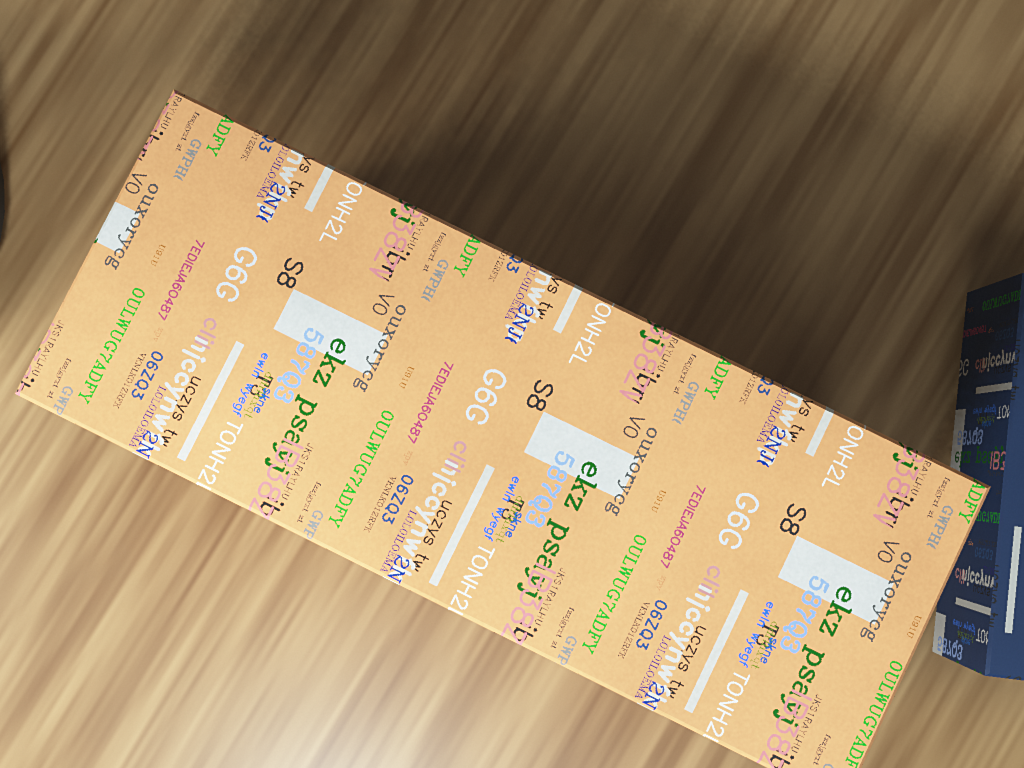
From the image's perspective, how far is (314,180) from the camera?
0.211 meters

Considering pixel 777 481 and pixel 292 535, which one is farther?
pixel 292 535

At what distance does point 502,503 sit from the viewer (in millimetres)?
207

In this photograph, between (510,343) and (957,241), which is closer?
(510,343)

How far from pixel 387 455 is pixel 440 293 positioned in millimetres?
33

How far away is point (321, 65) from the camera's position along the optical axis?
312mm

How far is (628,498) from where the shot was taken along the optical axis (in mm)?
207

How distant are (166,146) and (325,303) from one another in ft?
0.143

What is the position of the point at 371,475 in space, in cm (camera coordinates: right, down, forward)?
(-2.7, 1.7, 20.7)

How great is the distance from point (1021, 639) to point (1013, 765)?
0.055m

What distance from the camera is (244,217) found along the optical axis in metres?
0.210

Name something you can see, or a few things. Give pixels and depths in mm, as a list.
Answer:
- box (505, 443): 207 mm

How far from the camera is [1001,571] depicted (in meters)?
0.268

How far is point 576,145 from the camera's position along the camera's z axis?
0.310 m

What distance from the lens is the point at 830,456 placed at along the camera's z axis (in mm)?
207

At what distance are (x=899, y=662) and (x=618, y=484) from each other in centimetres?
6.2

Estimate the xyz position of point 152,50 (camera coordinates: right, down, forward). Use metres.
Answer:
(-0.103, -0.095, 0.312)
